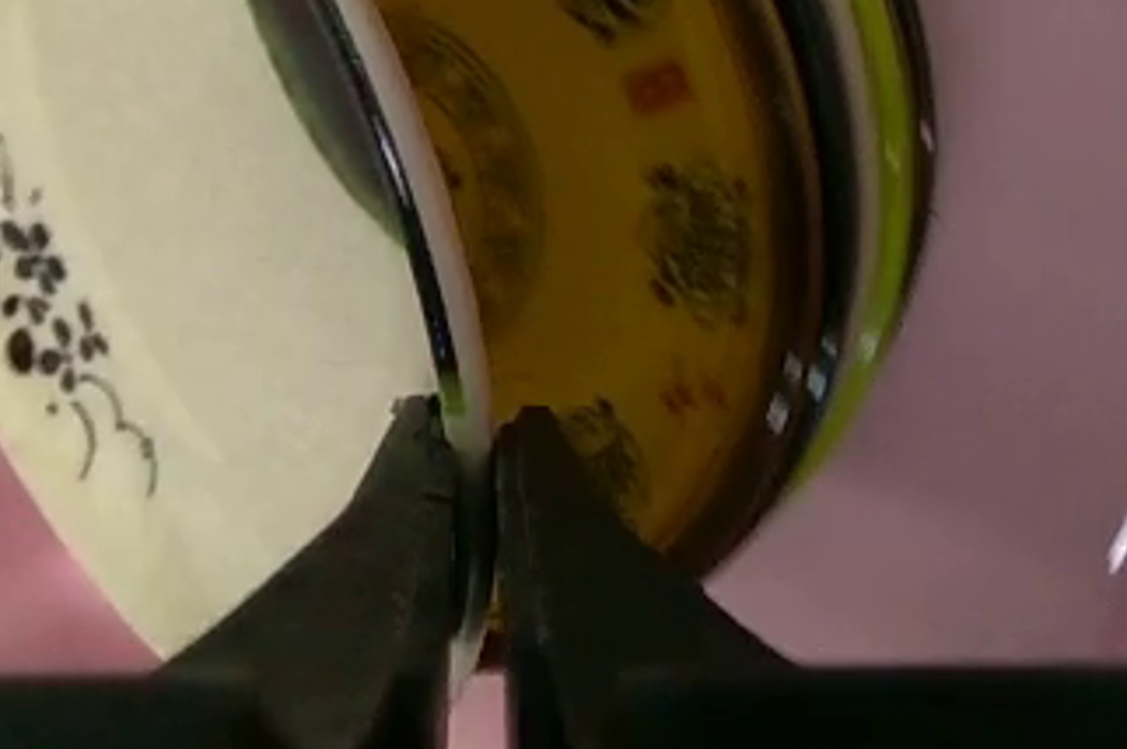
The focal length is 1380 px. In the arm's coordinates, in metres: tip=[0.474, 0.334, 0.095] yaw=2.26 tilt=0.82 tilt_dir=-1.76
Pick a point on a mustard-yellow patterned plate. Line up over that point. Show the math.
Mustard-yellow patterned plate: pixel (589, 145)
Spot straight below the gripper: (668, 316)
Offset right in the picture: about -0.011 m
Offset up in the picture: about 0.022 m
Picture right, in the arm's axes = (cos(yaw), sin(yaw)) = (cos(2.26), sin(2.26)) = (-0.636, 0.772)
Picture up, in the arm's axes = (-sin(yaw), cos(yaw)) = (-0.772, -0.636)
Move = offset right * picture right + offset up * picture up = -0.011 * (-0.636, 0.772) + 0.022 * (-0.772, -0.636) = (-0.010, -0.022) m
New position = tip + move = (0.474, 0.334) + (-0.010, -0.022) = (0.464, 0.312) m
Distance to move = sqrt((-0.010)^2 + (-0.022)^2) = 0.024 m
Lined up before moving (within 0.02 m)? 0.024 >= 0.02, so no
